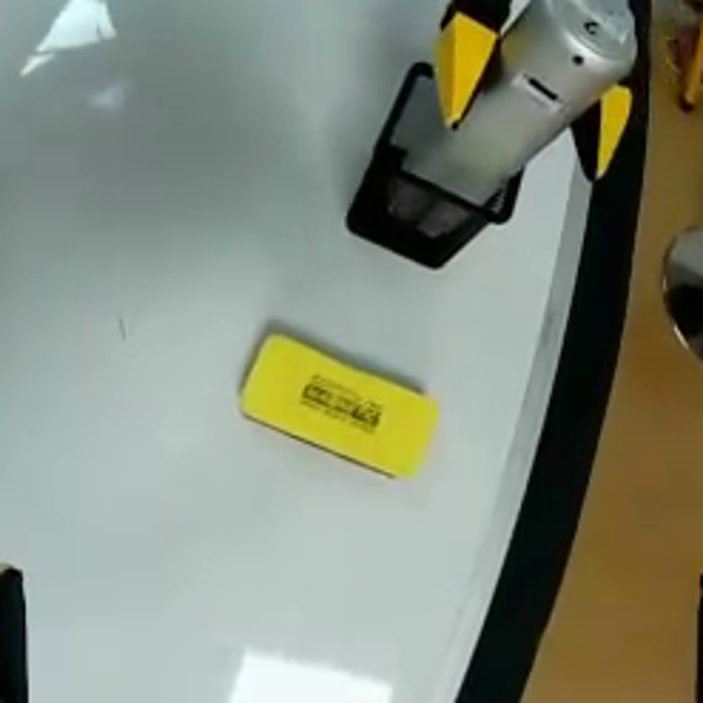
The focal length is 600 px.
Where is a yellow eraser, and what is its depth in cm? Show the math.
Pixel: (305, 394)
Opposite edges: (252, 371), (428, 445)
Size in pixels = sqrt((428 - 252)^2 + (445 - 371)^2) = 191 px
True size ≈ 10.8 cm
Distance = focal length * true size / size in pixels = 600 * 10.8 / 191 = 33.9 cm
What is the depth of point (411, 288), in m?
0.389
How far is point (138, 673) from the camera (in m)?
0.301
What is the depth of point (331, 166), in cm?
40.1
